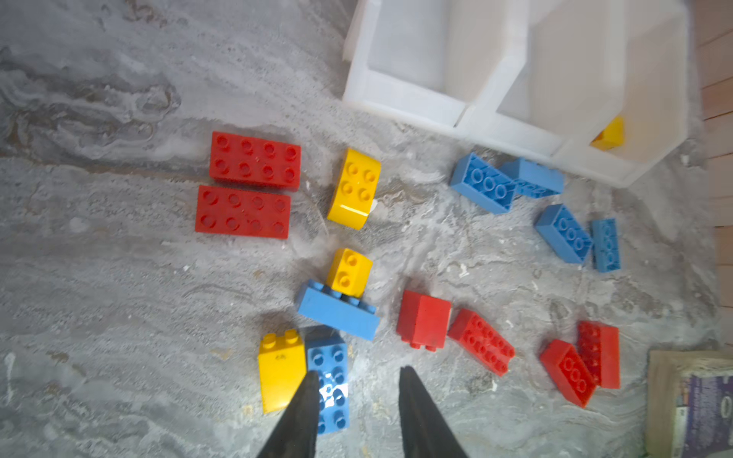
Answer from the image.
Q1. If we want the blue lego seen at [334, 309] and the blue brick seen at [558, 228] less likely to touch, which way should the blue lego seen at [334, 309] be nudged sideways in the picture, right or left?
A1. Left.

Q2. Treating the image as a 2D array with row 0 at the bottom, is the blue lego seen at [334, 309] in a higher-numbered row than the yellow lego seen at [349, 207]?
A2. No.

Q3. Pushing the blue brick seen at [558, 228] in a straight line until it touches the yellow lego seen at [349, 207]: which way does the blue brick seen at [558, 228] travel in the camera's view, left or right?
A3. Left.

Q4. Were the photo printed and hung upside down on a wall, which of the blue lego seen at [334, 309] or the yellow lego seen at [349, 207] would be seen nearer the ceiling?
A4. The blue lego.

Q5. If this photo were converted to a disparity image with closer points shown lighter, which would be darker, the blue lego seen at [334, 309] or the blue brick seen at [558, 228]?
A5. The blue brick.

